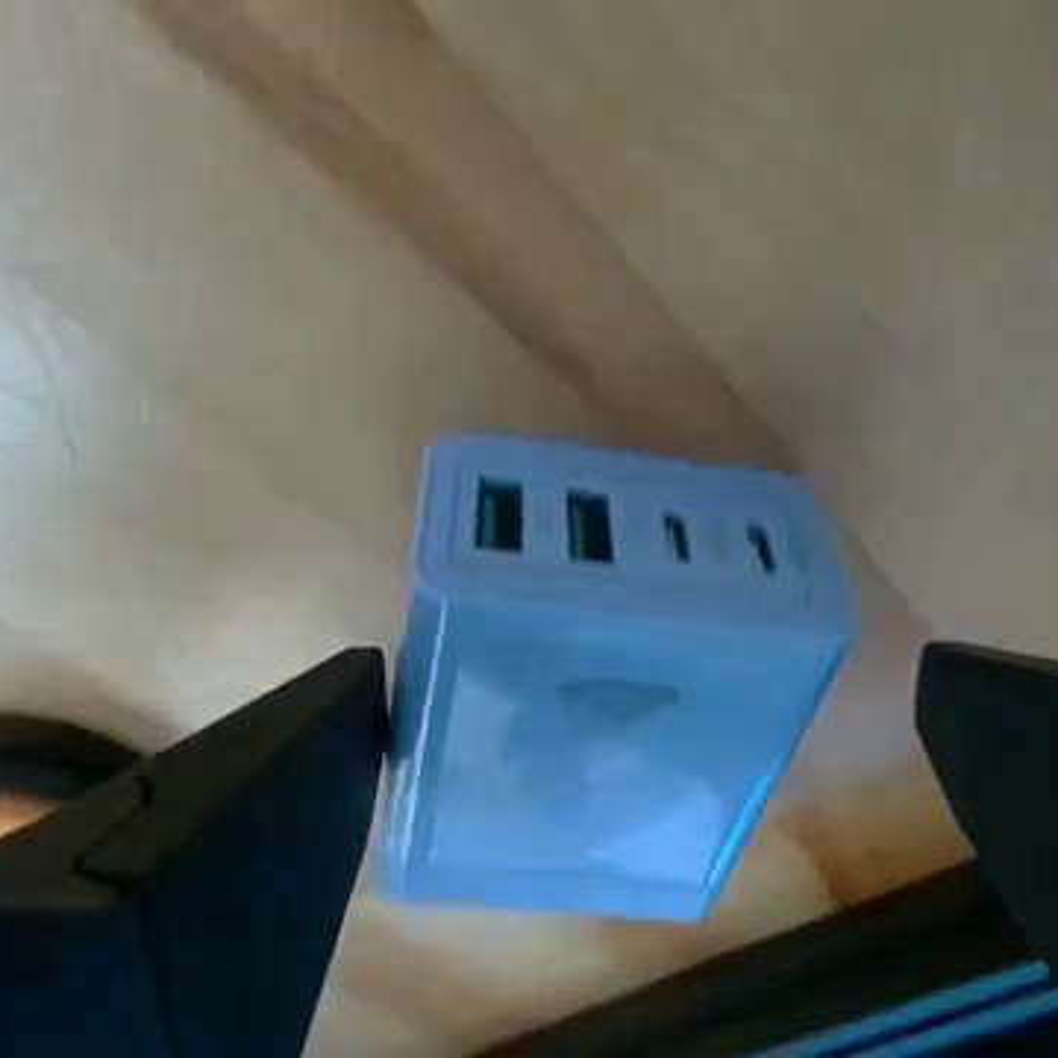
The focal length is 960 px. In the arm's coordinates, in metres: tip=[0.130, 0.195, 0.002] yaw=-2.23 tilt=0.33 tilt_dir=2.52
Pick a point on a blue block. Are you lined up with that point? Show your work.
Blue block: at (627, 636)
Spot straight below the gripper: (670, 690)
Error right in the image: about -0.007 m
Error up in the image: about 0.020 m
Image right, in the arm's axes = (cos(yaw), sin(yaw)) = (cos(-2.23), sin(-2.23)) = (-0.612, -0.790)
Image up, in the arm's axes = (-sin(yaw), cos(yaw)) = (0.790, -0.612)
Move = error right * image right + error up * image up = -0.007 * (-0.612, -0.790) + 0.020 * (0.790, -0.612) = (0.020, -0.007) m
Goal = tip + move = (0.130, 0.195) + (0.020, -0.007) = (0.150, 0.188) m
Length of the move = sqrt(0.020^2 + (-0.007)^2) = 0.021 m
Lined up (within 0.02 m)? 0.021 >= 0.02, so no
